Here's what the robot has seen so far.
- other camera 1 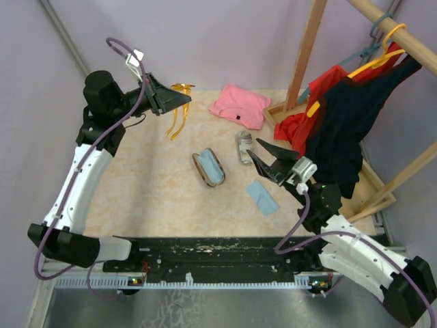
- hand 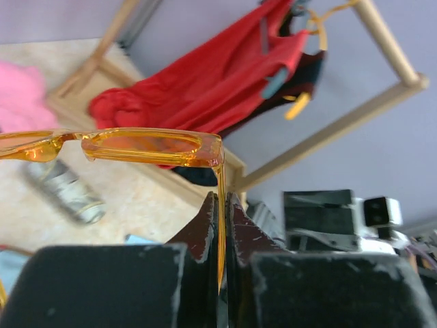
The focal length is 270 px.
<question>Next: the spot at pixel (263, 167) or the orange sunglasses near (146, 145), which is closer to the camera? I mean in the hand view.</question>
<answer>That would be the orange sunglasses near (146, 145).</answer>
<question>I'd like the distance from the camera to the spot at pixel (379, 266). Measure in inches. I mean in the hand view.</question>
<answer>That's 1.3 inches.</answer>
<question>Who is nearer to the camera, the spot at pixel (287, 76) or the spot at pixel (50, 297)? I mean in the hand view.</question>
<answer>Closer: the spot at pixel (50, 297)</answer>
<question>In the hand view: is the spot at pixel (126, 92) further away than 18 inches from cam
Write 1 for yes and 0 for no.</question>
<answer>1</answer>
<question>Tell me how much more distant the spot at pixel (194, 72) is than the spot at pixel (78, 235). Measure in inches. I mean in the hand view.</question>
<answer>8.0 inches more distance.</answer>
